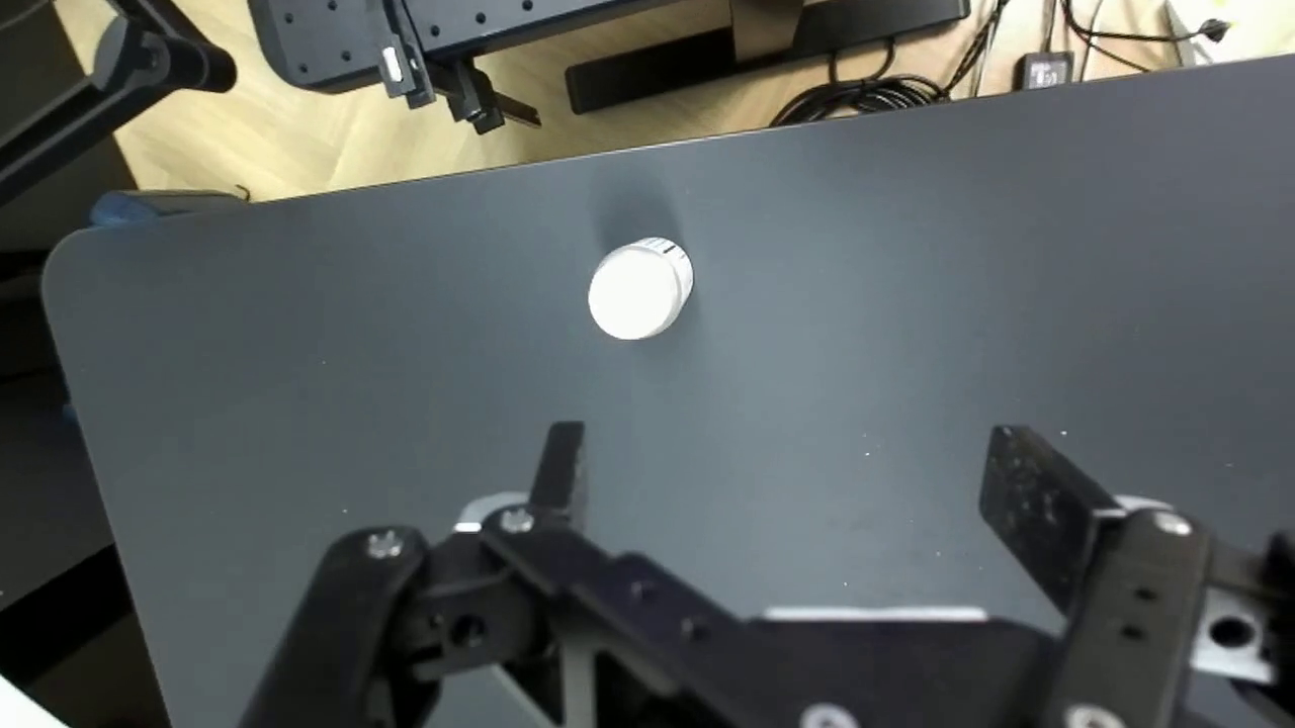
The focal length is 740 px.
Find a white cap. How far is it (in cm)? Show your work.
Pixel: (640, 286)
Edges: (607, 256), (672, 321)
Apparent span = √((672 − 607)² + (321 − 256)²) = 92 px
Actual span ≈ 4.7 cm
Distance = focal length × actual span / apparent span = 740 × 4.7 / 92 = 37.8 cm
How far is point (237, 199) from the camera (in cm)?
127.0
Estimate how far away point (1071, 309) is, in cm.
45.3
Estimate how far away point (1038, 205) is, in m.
0.44
